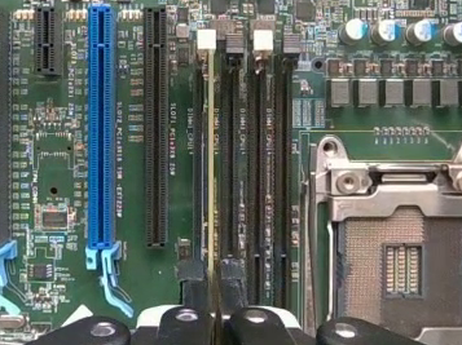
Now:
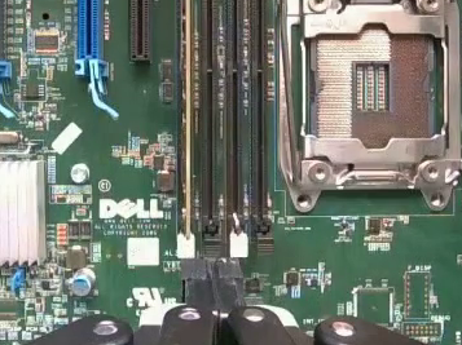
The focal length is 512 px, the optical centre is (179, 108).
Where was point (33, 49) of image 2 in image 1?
[40, 226]
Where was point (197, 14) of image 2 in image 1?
[217, 192]
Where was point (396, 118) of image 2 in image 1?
[429, 303]
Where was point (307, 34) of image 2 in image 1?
[335, 217]
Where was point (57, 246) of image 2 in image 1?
out of view
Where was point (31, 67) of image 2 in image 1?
[38, 246]
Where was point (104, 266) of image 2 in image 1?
out of view
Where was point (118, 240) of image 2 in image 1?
out of view
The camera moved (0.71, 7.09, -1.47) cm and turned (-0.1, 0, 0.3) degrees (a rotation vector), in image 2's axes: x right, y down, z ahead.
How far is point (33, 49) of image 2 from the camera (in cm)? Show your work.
Match in image 1: (40, 226)
Lens distortion: small
With the camera's turn undone = (40, 226) rotated by (0.1, 0, -0.3) degrees = (41, 226)
Shift in y = 226 − 49 = 177 px
Pixels from centre = 226 − 108 = 118 px
Depth = (focal length × move down − pixels from centre × move ahead) ÷ shift = (512 × 7.09 − 118 × (-1.47)) ÷ 177 = (3630.08 − (-173.46)) ÷ 177 = 3803.54 ÷ 177 = 21.5 cm
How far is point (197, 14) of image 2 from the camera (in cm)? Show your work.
Match in image 1: (217, 192)
Lens distortion: small
With the camera's turn undone = (217, 192) rotated by (0.1, 0, -0.3) degrees = (217, 191)
Shift in y = 191 − 14 = 177 px
Pixels from centre = 191 − 108 = 83 px
Depth = (focal length × move down − pixels from centre × move ahead) ÷ shift = (512 × 7.09 − 83 × (-1.47)) ÷ 177 = (3630.08 − (-122.01)) ÷ 177 = 3752.09 ÷ 177 = 21.2 cm
